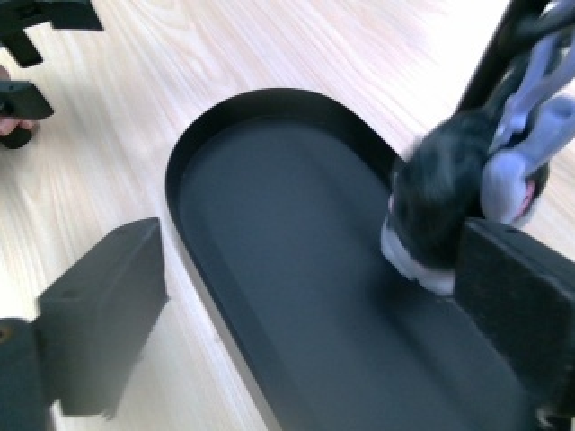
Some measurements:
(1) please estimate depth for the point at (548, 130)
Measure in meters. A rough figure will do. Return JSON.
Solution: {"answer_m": 0.14}
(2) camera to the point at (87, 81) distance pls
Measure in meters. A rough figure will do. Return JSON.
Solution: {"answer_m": 0.36}
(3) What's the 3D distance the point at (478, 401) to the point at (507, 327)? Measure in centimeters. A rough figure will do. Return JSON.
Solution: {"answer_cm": 18}
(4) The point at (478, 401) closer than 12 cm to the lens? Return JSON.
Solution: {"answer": false}
